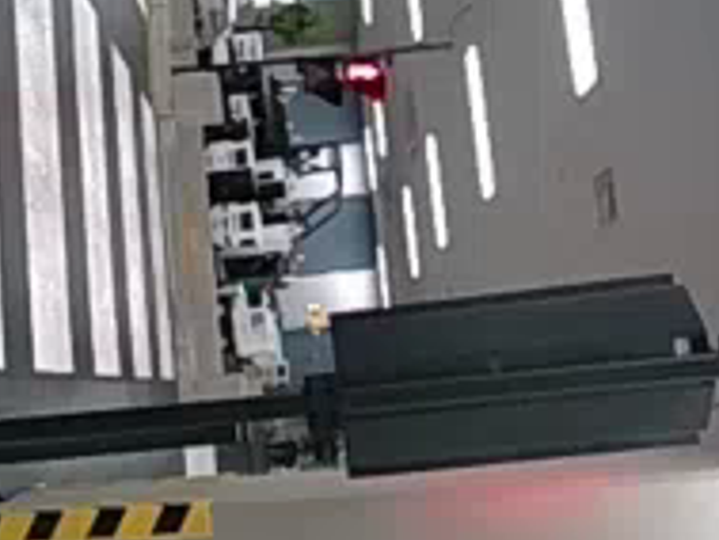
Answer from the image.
depth from camera for the spot at (47, 96)
In feet, please.
Answer:
12.3 feet
The spot at (675, 496) is how far from the camera (feet)?
Answer:
7.6 feet
Determine whether the spot at (374, 173) or the spot at (523, 488) is closer to the camera.
Answer:
the spot at (523, 488)
Report the depth value at the spot at (439, 378). In feet, please.
Answer:
5.4 feet
Does the spot at (348, 165) appear deeper in the image than the spot at (97, 157)? (yes/no)
Answer:
yes
